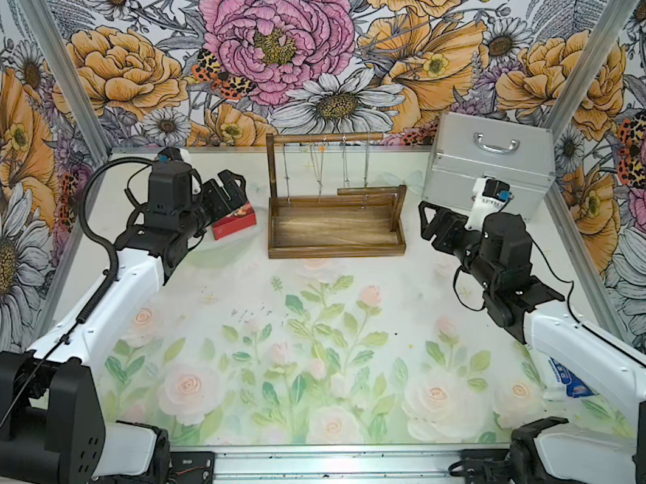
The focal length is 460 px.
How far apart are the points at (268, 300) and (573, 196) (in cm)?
80.3
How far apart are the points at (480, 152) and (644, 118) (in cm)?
30.8
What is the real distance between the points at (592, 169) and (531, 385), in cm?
53.1
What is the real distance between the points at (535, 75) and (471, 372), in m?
0.705
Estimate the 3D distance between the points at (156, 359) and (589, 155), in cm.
105.8
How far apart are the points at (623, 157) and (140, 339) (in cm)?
106.1
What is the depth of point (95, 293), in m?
0.518
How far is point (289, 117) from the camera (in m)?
1.198
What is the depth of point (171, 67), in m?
1.083
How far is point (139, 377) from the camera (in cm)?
86.0
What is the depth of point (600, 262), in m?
1.051
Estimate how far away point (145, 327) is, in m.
0.929
